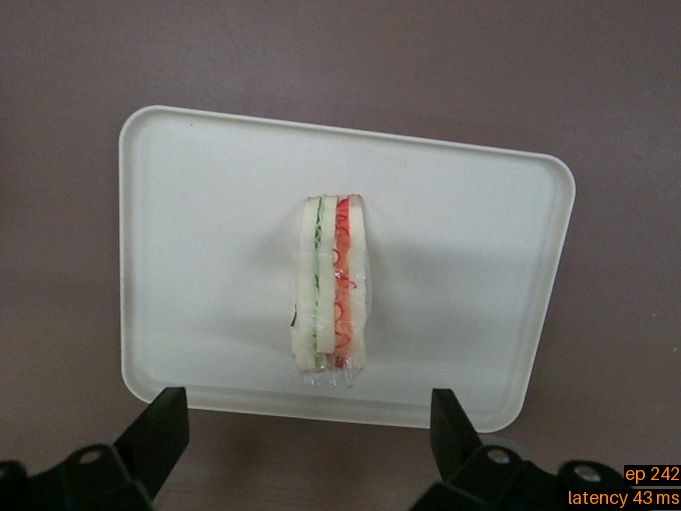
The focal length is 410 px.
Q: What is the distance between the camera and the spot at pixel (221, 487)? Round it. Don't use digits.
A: Seventeen inches.
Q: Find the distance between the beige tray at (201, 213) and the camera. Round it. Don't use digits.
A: Fourteen inches.
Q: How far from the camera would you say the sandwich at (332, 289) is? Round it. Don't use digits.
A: Twelve inches.
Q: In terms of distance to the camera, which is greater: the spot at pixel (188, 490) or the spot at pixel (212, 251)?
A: The spot at pixel (188, 490).
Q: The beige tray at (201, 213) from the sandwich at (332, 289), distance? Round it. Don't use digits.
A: Five inches.
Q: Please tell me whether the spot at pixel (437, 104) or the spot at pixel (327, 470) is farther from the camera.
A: The spot at pixel (327, 470).
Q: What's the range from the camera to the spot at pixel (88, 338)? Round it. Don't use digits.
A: Fifteen inches.
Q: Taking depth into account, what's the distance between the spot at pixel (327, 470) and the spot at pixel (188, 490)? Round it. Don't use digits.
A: Six inches.
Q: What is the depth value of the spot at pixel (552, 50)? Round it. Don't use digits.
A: Thirteen inches.
